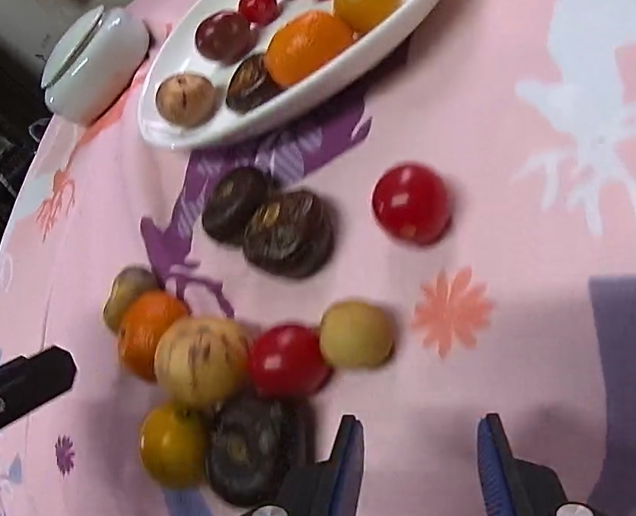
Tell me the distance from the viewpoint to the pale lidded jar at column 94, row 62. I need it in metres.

0.422 metres

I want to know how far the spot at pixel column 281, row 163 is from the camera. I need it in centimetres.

24.9 centimetres

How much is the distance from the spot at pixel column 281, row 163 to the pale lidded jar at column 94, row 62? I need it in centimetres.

32.1 centimetres

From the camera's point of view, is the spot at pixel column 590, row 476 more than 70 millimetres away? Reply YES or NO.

YES

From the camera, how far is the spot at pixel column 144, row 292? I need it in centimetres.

24.6 centimetres

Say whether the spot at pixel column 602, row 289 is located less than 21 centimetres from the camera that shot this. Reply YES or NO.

YES

